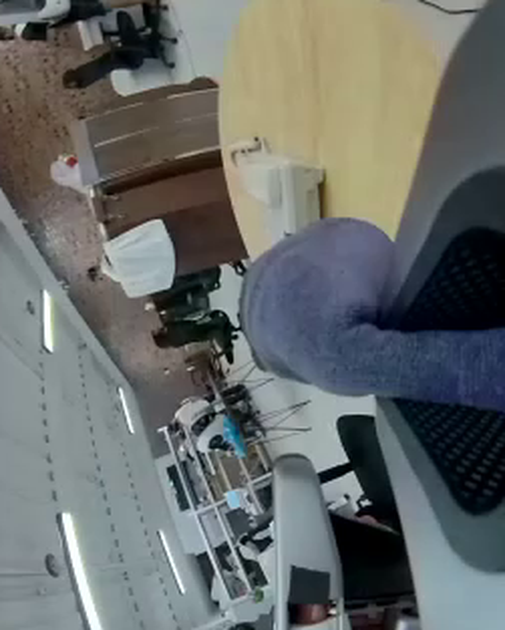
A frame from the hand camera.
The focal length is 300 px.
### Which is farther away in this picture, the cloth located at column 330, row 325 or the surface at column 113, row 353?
the surface at column 113, row 353

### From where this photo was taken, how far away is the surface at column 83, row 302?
~4.88 m

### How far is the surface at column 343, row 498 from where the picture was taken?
~2.53 m

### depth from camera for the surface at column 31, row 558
~1.74 m

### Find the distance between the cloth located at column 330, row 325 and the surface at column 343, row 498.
~3.09 m

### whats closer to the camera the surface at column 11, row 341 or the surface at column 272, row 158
the surface at column 272, row 158

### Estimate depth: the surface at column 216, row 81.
~1.72 m

